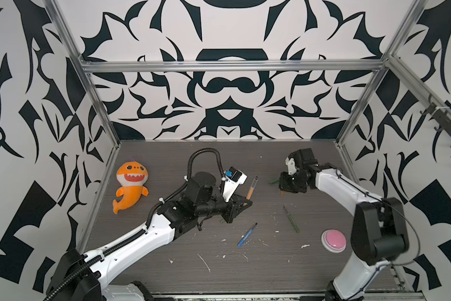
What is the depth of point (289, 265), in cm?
85.1
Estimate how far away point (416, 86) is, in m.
0.78
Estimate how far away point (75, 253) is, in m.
0.43
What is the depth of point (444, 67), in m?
0.72
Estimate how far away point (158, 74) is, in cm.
100.9
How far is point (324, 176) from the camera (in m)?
0.67
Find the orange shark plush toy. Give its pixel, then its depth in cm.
(132, 176), 98.9 cm
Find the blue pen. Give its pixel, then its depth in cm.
(244, 239), 90.0 cm
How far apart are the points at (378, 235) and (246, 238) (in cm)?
48.7
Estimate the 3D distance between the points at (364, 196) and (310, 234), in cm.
43.3
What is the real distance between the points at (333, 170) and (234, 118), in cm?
63.1
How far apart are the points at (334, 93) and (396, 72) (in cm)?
25.1
